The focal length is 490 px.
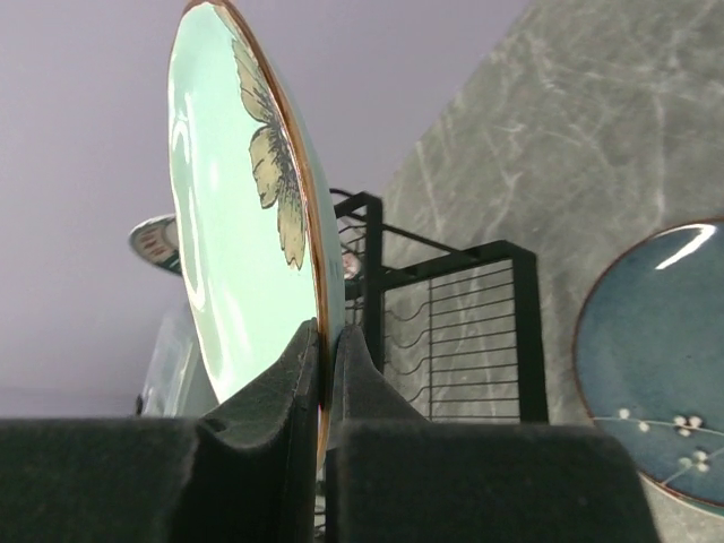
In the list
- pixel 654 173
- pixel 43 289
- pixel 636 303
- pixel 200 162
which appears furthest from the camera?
pixel 43 289

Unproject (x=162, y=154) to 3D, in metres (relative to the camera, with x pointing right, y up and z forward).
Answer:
(-0.277, 0.162, 0.671)

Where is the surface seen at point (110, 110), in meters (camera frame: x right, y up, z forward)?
(-0.319, 0.204, 0.610)

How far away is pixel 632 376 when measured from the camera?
42.2 centimetres

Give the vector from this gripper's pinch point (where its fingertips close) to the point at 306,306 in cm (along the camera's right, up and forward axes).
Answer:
(-1.2, 0.5, 3.6)

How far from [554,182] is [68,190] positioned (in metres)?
0.640

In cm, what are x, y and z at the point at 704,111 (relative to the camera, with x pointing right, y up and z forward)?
(31.1, 14.6, 44.9)

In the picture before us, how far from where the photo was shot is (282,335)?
206 millimetres

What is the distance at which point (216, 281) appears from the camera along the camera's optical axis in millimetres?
252

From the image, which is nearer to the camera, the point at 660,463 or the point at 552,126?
the point at 660,463

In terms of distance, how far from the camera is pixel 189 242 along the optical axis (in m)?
0.264

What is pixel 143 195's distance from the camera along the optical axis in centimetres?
70.9

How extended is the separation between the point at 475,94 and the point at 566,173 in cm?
20.8

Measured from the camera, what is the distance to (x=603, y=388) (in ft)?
1.412

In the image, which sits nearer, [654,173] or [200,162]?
[200,162]

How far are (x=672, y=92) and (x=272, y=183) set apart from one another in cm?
46.0

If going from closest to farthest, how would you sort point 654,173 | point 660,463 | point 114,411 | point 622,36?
point 660,463 → point 654,173 → point 622,36 → point 114,411

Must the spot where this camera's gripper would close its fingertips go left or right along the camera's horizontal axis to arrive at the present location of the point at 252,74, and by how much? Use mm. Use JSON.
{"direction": "left", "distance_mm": 30}

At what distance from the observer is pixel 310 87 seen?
66.1 centimetres

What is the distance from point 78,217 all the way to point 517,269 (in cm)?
61.7

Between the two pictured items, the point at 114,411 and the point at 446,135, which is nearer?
the point at 446,135

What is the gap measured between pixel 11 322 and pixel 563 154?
89.8 cm

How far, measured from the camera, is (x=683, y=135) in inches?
18.05

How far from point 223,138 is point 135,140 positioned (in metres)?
0.508

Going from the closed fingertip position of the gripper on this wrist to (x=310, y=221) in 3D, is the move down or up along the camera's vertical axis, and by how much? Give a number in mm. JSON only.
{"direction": "up", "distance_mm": 31}

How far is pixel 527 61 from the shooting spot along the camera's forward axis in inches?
24.68

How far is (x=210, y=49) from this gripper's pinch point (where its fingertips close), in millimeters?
129
